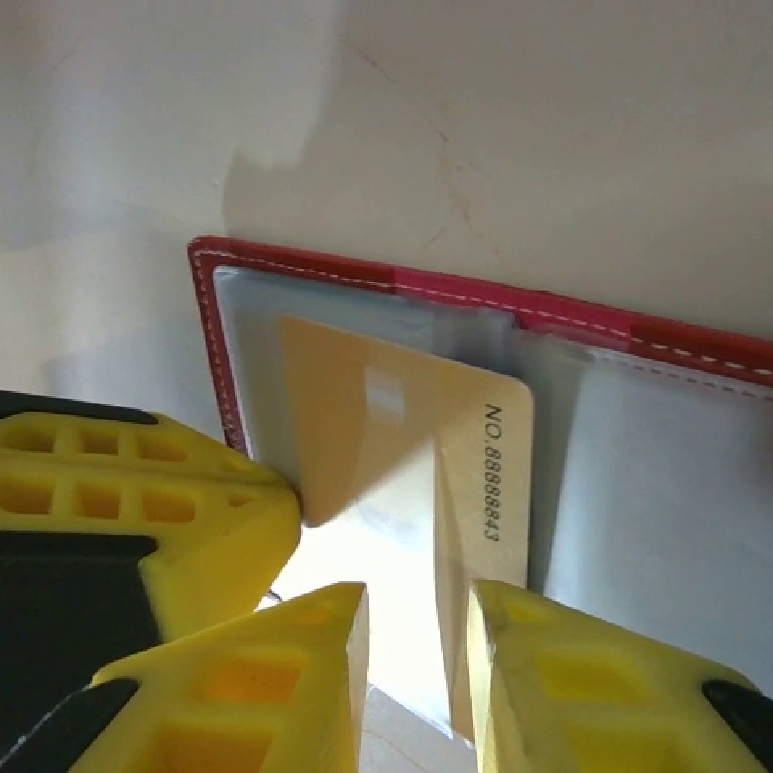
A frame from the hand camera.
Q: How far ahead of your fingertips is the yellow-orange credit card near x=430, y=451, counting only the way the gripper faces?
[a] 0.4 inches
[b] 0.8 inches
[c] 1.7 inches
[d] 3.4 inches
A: [b]
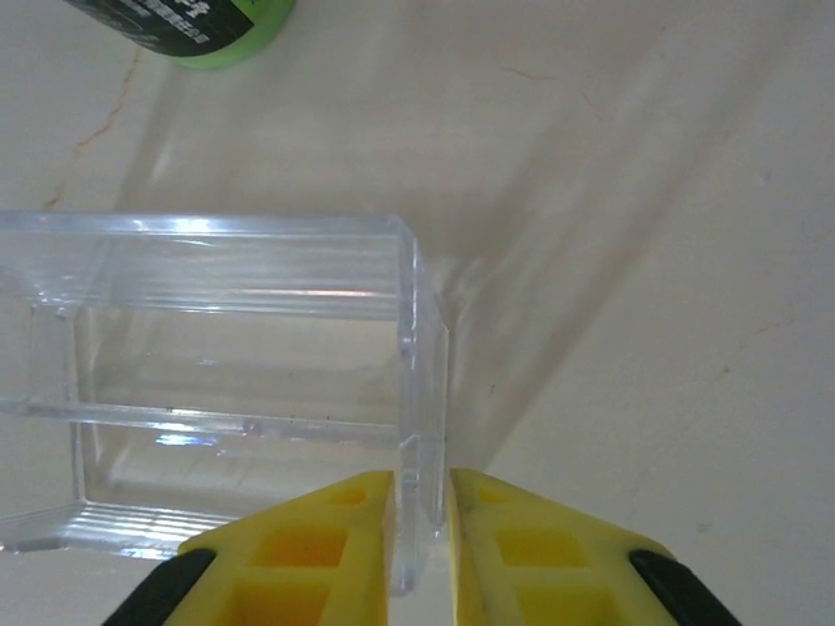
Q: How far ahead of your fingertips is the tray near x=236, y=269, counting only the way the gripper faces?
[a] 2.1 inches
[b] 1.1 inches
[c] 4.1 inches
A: [a]
